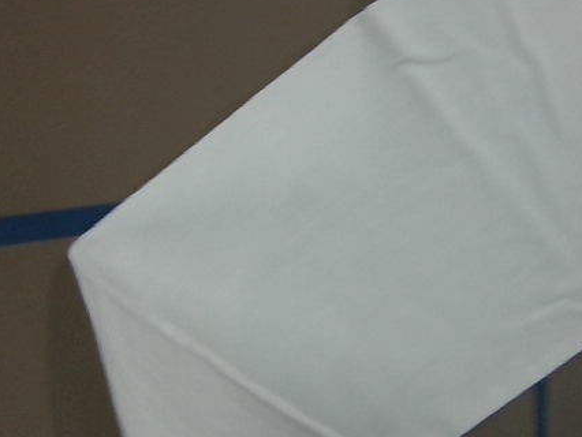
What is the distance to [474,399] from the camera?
292 millimetres

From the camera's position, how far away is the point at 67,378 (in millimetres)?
246

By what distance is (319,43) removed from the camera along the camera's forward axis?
26.6 centimetres

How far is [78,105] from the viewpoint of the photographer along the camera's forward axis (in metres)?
0.240

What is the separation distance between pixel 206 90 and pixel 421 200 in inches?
4.12

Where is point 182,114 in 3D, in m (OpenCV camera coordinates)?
(-0.042, -0.041, 0.251)

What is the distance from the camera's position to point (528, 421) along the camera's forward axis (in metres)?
0.307

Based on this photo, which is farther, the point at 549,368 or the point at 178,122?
the point at 549,368

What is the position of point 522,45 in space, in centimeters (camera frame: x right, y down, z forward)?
(10.8, -8.0, 28.4)

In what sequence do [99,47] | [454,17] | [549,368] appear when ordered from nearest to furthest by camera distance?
[99,47] < [454,17] < [549,368]

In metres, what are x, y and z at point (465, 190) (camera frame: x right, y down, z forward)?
(0.079, -0.013, 0.285)

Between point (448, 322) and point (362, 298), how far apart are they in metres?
0.044

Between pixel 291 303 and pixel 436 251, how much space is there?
71mm

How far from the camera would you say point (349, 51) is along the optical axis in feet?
0.876

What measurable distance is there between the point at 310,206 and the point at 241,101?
5.2 centimetres

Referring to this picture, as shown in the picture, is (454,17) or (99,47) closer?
(99,47)

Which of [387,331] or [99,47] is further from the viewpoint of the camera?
[387,331]

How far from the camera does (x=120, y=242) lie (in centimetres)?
24.6

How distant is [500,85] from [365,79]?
0.067 metres

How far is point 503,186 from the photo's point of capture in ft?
0.946

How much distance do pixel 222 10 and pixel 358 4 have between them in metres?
0.059

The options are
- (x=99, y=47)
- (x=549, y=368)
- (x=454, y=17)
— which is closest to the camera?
(x=99, y=47)

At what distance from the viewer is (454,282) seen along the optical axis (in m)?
0.287
